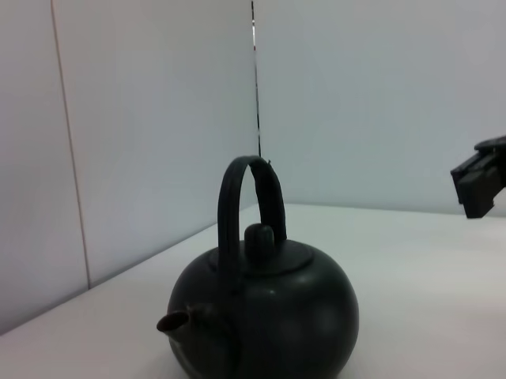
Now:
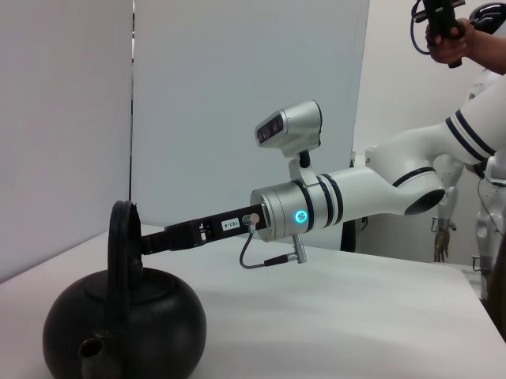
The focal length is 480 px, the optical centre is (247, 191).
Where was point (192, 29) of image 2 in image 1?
out of view
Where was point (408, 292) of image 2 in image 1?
out of view
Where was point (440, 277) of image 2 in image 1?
out of view
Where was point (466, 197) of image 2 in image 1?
out of view
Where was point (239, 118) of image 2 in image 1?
[375, 73]
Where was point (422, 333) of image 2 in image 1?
out of view
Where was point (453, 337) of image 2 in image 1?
out of view
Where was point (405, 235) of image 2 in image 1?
out of view
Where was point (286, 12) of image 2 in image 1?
out of view
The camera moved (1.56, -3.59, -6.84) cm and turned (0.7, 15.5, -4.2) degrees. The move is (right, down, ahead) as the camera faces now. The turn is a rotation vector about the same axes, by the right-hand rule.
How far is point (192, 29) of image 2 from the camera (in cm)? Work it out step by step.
In image 1: out of view, so can't triangulate
Depth ≈ 83.2 cm
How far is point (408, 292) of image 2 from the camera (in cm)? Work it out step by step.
In image 1: out of view, so can't triangulate
Depth ≈ 65.9 cm
